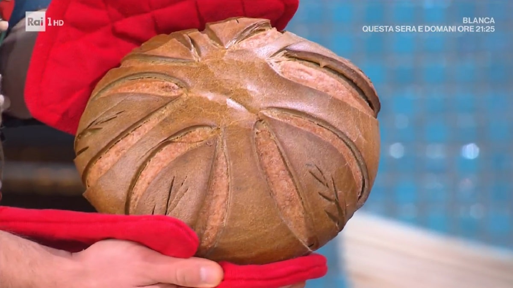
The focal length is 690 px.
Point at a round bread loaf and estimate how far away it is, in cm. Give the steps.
Location: (233, 139)
Opposite edges: (79, 126), (378, 153)
Span in the image = √((378 - 79)² + (153 - 126)²) = 300 px
Physical span ≈ 27.0 cm
Distance = focal length × physical span / span in the image = 690 × 27.0 / 300 = 62.1 cm
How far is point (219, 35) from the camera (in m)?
0.644
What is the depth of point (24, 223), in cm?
63.8
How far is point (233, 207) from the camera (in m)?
0.602
